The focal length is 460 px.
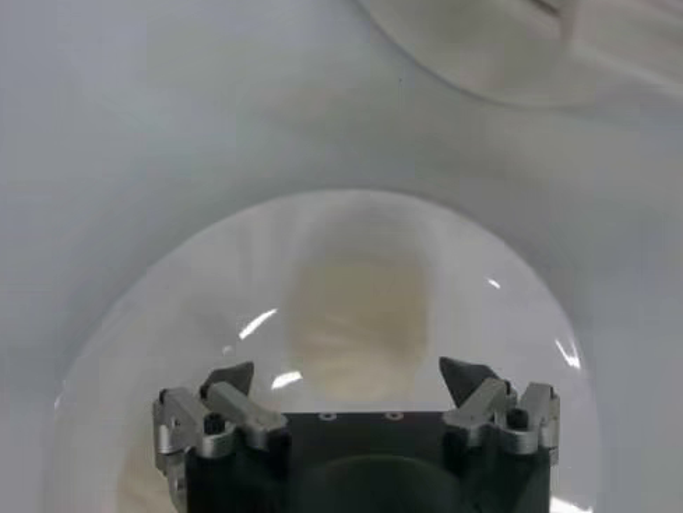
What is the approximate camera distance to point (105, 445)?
221mm

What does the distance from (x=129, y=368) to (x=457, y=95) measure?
0.796 feet

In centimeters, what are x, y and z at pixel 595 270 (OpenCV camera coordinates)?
(17.1, 0.9, 31.3)

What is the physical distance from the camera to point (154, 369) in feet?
0.745

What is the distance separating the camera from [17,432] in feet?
0.726

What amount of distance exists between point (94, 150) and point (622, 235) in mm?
333

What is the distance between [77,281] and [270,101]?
13.9 centimetres

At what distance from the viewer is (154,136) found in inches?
9.41

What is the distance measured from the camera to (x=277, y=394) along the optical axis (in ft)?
0.818

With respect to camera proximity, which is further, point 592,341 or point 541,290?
point 592,341

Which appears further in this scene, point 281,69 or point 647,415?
point 647,415

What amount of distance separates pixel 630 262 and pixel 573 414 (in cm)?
11.3

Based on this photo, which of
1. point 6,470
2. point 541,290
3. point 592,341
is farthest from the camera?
point 592,341

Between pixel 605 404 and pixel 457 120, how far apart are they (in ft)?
0.708

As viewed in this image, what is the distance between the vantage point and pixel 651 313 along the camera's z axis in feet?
1.066

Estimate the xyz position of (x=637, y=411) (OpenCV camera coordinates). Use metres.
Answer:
(0.206, 0.108, 0.322)

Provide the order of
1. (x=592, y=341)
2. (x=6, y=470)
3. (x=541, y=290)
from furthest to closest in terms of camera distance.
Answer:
(x=592, y=341)
(x=541, y=290)
(x=6, y=470)

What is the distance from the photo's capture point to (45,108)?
22.5 cm

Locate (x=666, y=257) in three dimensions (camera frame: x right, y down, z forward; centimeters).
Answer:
(23.0, 0.1, 32.9)

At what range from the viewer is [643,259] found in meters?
0.323

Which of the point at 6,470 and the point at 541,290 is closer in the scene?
the point at 6,470

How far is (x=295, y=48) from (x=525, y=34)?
14.9 cm

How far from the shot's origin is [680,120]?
33.3 cm
